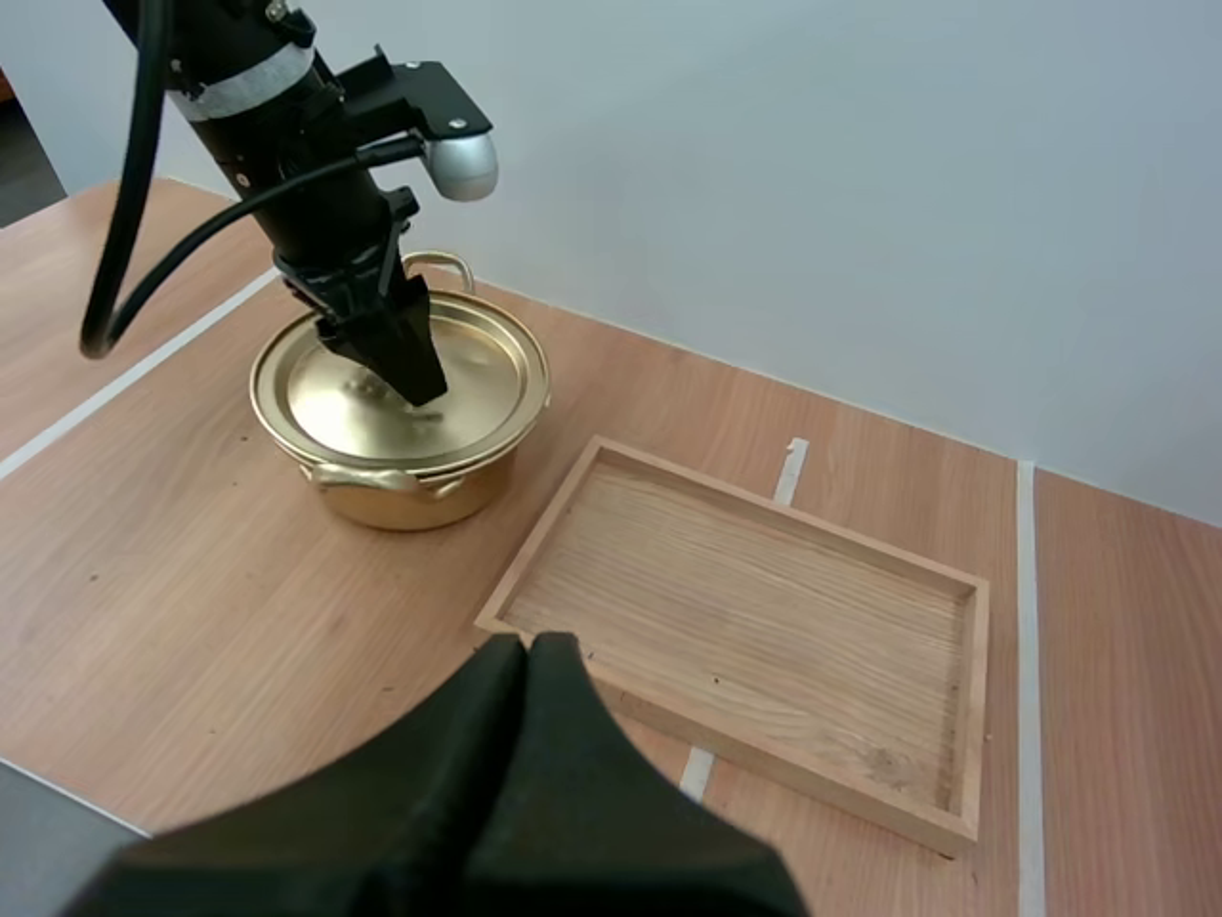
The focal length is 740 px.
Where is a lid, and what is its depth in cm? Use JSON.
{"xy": [319, 402], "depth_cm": 41.2}
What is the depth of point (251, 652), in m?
0.383
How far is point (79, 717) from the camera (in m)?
0.351
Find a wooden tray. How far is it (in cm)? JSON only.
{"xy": [774, 639], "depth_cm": 41.3}
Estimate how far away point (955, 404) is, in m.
0.543
